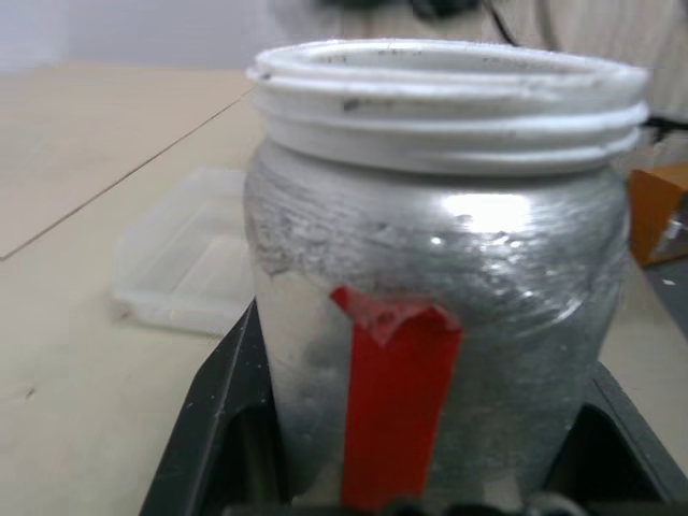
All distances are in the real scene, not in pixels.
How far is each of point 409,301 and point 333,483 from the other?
0.093 feet

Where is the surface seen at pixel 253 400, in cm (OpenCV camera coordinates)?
(-1.3, 2.0, 6.0)

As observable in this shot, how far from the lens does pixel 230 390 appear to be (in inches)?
2.42

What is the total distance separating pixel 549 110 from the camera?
5.2cm

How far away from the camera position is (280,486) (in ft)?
0.213

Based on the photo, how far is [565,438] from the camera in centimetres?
6.3

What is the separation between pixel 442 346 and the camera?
5.6 centimetres

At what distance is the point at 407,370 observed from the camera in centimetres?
5.8

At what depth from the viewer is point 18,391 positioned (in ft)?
0.625

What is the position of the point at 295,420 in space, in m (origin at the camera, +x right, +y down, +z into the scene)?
(-0.007, 0.023, 0.060)

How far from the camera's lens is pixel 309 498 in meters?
0.063

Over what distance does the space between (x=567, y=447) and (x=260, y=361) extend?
50mm

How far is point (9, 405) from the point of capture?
18.4 cm

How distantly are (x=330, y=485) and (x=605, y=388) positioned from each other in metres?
0.045

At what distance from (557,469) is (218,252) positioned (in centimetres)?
24.5

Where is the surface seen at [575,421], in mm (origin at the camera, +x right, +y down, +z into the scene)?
(35, 25, 64)
